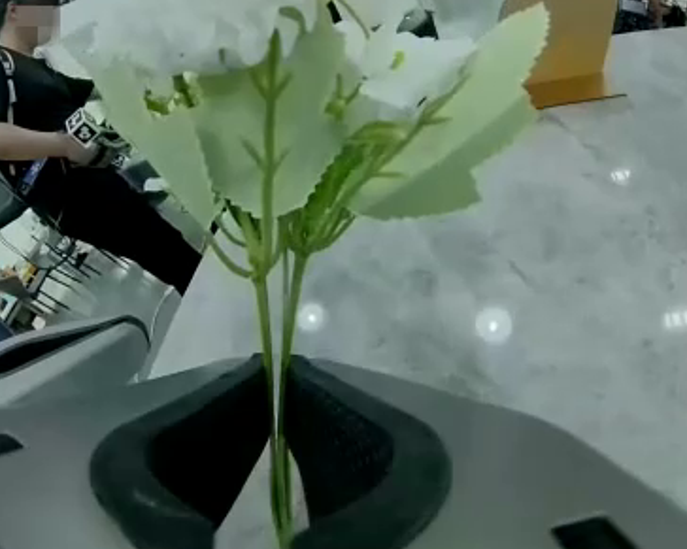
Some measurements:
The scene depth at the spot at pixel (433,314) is 19.0 cm.
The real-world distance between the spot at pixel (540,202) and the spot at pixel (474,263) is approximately 7.1 cm.
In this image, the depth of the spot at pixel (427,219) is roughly 22.7 cm.
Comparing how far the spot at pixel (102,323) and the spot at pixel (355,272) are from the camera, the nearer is the spot at pixel (102,323).
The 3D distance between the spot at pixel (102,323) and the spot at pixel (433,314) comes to 19.7 cm.
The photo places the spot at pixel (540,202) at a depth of 19.5 cm.
